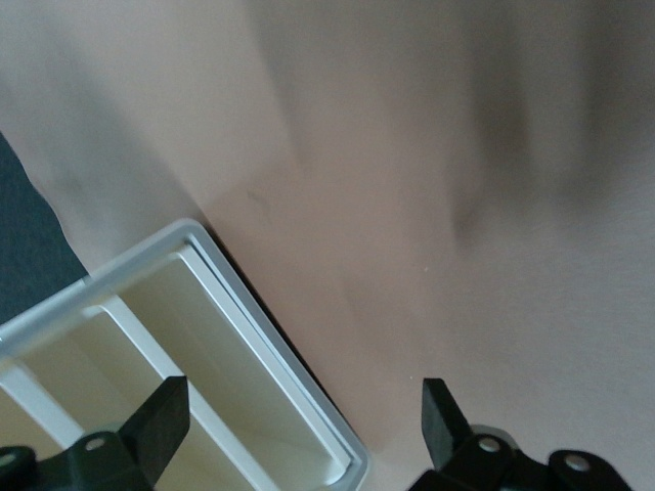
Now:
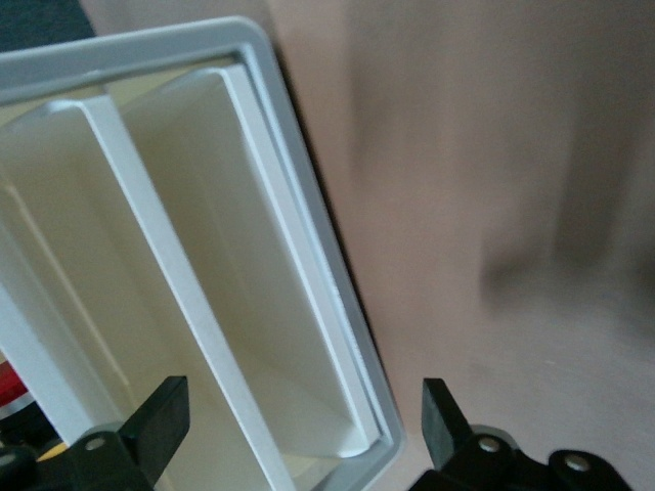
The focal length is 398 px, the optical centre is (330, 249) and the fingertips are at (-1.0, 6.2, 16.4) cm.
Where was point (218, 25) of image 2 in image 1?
[171, 232]
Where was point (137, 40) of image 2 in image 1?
[128, 260]
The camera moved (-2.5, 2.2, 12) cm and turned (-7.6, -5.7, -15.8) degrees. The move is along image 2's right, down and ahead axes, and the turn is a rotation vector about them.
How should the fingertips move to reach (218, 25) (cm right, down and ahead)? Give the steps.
Same point in image 1: (171, 232)
Lens distortion: small
Without the rotation = (171, 232) rotated by (7.6, 5.7, 15.8) degrees = (230, 143)
Parallax in y = 143 - 25 = 118 px
Pixels from centre = 143 - 249 = -106 px
Depth = (focal length * move down - pixels from centre * move ahead) / parallax = (398 * 2.2 - (-106) * 12) / 118 = (875.6 - (-1272)) / 118 = 2147.6 / 118 = 18.2 cm
Right of the camera ~ -5.2 cm
Down from the camera ~ -10.4 cm
Offset = (right, down, depth) - fingertips = (-5.2, -10.4, 18.2) - (-1.0, 6.2, 16.4) = (-4.2, -16.6, 1.8) cm
Between the fingers? no
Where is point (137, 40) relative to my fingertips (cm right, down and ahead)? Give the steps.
Same point in image 1: (128, 260)
Lens distortion: small
Without the rotation = (128, 260) rotated by (7.6, 5.7, 15.8) degrees = (184, 160)
Parallax in y = 160 - 40 = 120 px
Pixels from centre = 160 - 249 = -89 px
Depth = (focal length * move down - pixels from centre * move ahead) / parallax = (398 * 2.2 - (-89) * 12) / 120 = (875.6 - (-1068)) / 120 = 1943.6 / 120 = 16.2 cm
Right of the camera ~ -8.0 cm
Down from the camera ~ -8.6 cm
Offset = (right, down, depth) - fingertips = (-8.0, -8.6, 16.2) - (-1.0, 6.2, 16.4) = (-7.0, -14.8, -0.2) cm
Between the fingers? no
